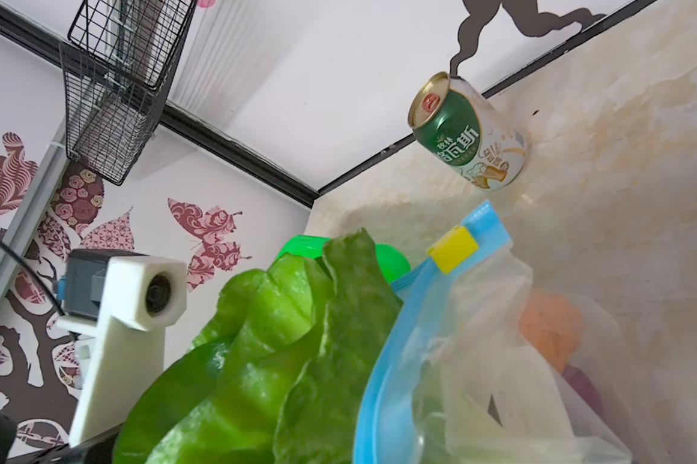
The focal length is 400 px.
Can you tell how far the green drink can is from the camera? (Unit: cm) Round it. Around 37 centimetres.
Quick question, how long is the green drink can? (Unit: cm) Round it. Around 12 centimetres.
